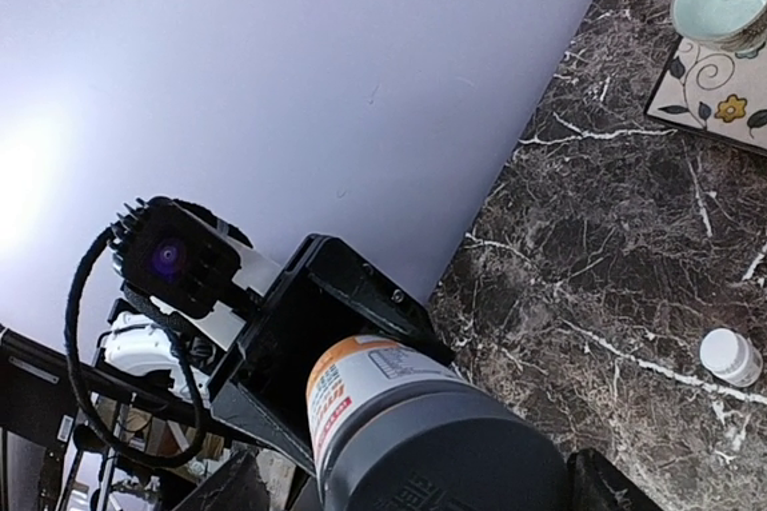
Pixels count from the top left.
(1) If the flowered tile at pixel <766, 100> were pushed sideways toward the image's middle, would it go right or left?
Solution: left
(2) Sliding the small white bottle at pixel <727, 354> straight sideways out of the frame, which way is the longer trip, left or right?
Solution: left
